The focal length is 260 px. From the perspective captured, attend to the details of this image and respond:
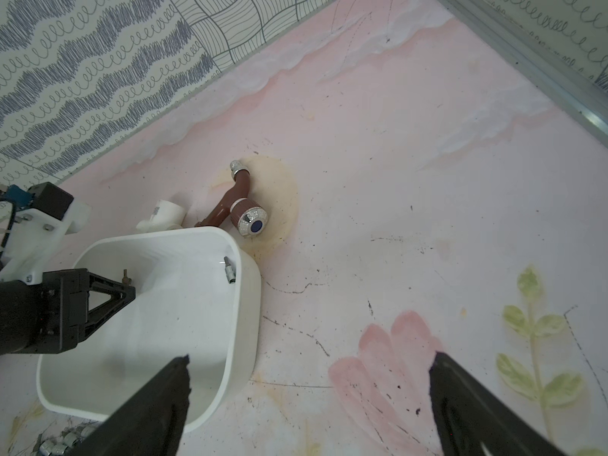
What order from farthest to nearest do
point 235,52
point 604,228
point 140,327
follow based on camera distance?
point 235,52
point 140,327
point 604,228

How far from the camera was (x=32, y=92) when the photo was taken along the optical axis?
40.8 centimetres

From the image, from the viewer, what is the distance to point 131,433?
67 mm

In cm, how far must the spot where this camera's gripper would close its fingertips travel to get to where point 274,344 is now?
18.6

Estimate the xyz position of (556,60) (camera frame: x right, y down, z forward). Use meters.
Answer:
(0.310, -0.192, 0.304)

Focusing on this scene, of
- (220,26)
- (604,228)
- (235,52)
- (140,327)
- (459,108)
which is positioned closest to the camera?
(604,228)

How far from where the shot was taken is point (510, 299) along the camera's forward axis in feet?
0.698

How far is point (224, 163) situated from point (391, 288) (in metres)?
0.280

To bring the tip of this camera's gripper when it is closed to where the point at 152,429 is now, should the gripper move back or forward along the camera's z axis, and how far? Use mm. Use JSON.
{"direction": "back", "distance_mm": 19}

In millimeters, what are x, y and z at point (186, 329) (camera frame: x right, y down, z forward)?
(-138, 111, 305)

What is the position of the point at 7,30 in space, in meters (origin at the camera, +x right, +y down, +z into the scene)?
(-0.402, -0.250, 0.344)

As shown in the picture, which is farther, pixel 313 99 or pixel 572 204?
pixel 313 99

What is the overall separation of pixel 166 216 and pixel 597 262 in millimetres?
437

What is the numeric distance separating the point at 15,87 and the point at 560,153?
2.364 feet

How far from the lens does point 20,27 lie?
0.345 meters

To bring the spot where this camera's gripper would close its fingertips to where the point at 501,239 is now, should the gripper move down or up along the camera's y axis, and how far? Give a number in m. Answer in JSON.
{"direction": "up", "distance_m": 0.039}

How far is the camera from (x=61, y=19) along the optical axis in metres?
0.353

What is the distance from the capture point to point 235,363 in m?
0.217

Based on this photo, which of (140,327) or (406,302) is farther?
(140,327)

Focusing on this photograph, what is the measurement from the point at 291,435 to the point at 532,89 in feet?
1.314

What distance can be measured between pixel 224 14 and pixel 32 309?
44.4cm

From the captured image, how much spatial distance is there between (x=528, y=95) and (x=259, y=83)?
1.158 feet

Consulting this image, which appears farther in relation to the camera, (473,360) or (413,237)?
(413,237)

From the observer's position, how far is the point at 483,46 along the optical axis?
0.296 metres

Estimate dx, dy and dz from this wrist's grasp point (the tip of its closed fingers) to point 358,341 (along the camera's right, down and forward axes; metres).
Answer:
(0.050, 0.050, 0.146)

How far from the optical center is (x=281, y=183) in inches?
13.05

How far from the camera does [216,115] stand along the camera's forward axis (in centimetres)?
42.0
